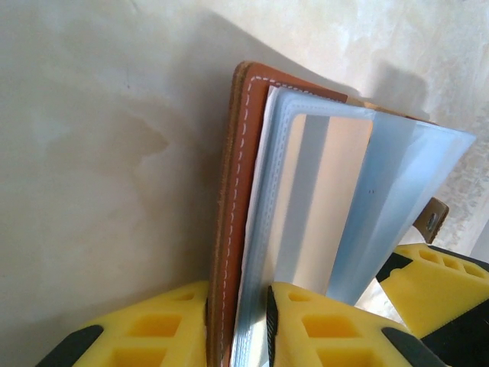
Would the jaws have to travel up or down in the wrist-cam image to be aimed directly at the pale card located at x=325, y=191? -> Up
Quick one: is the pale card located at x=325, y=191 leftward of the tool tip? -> No
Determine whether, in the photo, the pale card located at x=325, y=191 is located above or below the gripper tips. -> Above
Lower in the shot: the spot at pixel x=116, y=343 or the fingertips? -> The spot at pixel x=116, y=343
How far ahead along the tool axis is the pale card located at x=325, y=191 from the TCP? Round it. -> Approximately 0.02 m
